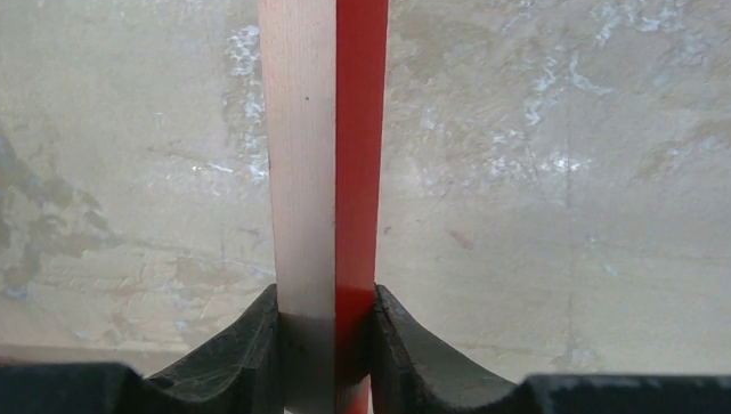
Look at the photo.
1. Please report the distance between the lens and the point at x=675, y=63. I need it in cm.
20.0 cm.
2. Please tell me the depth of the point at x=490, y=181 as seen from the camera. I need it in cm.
Approximately 23.1 cm.
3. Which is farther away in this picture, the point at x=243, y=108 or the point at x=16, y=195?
The farther one is the point at x=16, y=195.
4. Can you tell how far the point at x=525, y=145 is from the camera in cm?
Somewhere near 22.2 cm.
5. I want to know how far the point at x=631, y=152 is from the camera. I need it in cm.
Close to 21.8 cm.
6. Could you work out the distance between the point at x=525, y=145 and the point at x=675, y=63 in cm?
About 6.3 cm, straight-line.
